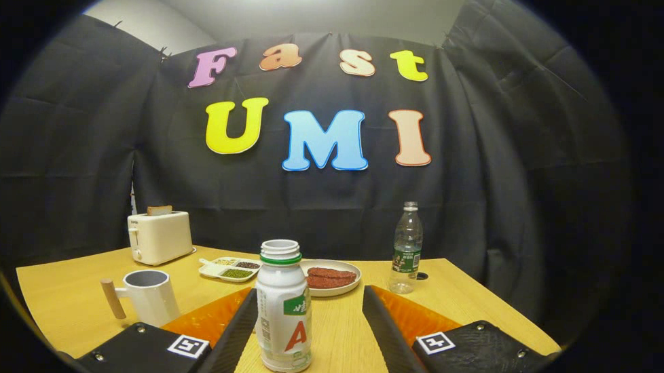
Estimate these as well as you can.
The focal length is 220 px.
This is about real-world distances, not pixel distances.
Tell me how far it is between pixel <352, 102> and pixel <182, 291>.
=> About 974 millimeters
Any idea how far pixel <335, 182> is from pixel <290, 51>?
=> About 849 millimeters
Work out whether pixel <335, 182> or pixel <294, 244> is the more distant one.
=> Pixel <335, 182>
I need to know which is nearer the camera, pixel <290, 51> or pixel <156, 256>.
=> Pixel <156, 256>
